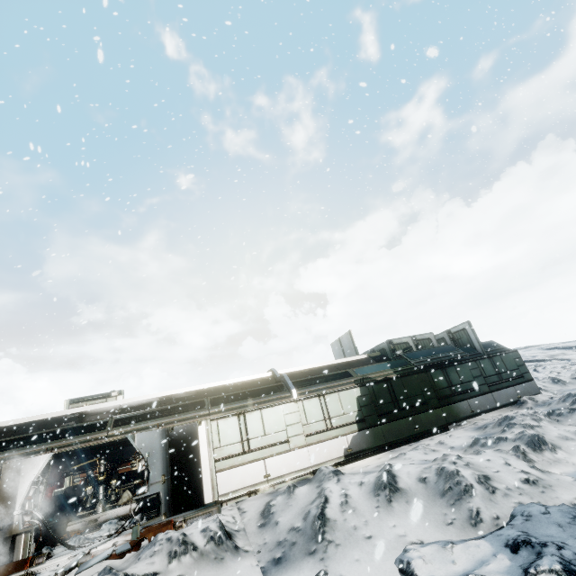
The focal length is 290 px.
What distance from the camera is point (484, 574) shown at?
469 centimetres

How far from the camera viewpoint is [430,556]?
5625 mm

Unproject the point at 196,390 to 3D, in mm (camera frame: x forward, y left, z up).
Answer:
(14164, 4493, -5024)

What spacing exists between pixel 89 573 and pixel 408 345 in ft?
54.7

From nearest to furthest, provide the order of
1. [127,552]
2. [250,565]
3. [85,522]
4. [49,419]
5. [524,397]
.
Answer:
[250,565], [127,552], [49,419], [85,522], [524,397]

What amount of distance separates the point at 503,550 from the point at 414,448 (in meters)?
6.66

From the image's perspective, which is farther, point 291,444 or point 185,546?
point 291,444

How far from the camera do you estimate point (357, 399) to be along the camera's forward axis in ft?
43.3

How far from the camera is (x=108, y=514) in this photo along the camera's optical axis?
13883 millimetres

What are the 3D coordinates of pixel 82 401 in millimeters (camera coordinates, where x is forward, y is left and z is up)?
(15031, 10733, -5942)

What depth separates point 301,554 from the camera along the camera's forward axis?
654 cm

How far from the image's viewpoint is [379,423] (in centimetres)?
1297

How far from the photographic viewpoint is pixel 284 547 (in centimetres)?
692

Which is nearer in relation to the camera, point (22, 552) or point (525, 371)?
point (22, 552)

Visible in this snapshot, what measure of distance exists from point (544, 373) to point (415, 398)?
1934cm

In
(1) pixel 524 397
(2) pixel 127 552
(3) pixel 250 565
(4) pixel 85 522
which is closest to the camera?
(3) pixel 250 565

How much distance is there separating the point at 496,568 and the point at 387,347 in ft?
42.8

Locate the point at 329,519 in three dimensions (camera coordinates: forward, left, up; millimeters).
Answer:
(7211, -1048, -5803)

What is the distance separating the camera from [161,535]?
724cm

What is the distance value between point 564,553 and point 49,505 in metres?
22.6

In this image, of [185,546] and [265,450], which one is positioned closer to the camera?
[185,546]

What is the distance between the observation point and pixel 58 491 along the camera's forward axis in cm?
1606

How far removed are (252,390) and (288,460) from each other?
351cm
